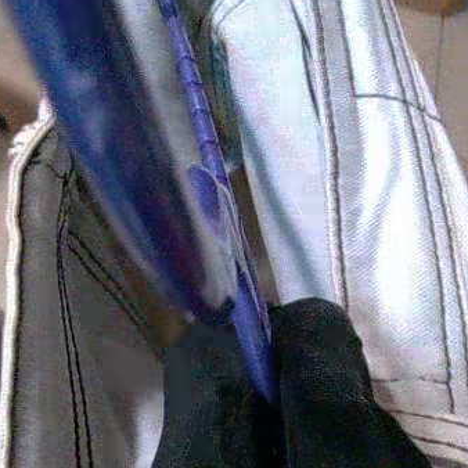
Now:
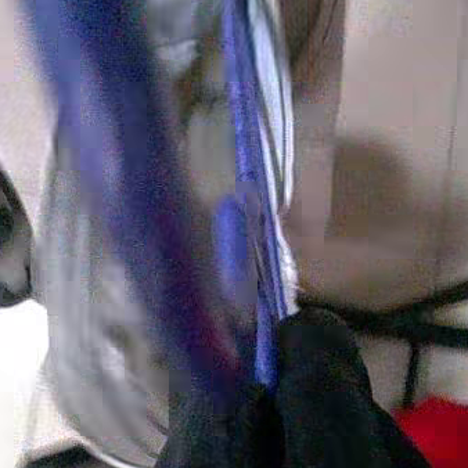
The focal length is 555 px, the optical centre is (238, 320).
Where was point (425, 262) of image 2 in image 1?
hidden
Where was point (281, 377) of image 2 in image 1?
on the gripper
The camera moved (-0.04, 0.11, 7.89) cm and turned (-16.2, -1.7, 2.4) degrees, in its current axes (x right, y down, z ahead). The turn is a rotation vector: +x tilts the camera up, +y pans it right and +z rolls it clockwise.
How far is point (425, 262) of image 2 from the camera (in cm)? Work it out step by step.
In image 1: hidden, so can't triangulate
Estimated depth ≈ 84.2 cm
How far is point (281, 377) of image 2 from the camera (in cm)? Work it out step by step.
In image 1: it moves with the camera, so can't triangulate
Estimated depth ≈ 7.7 cm
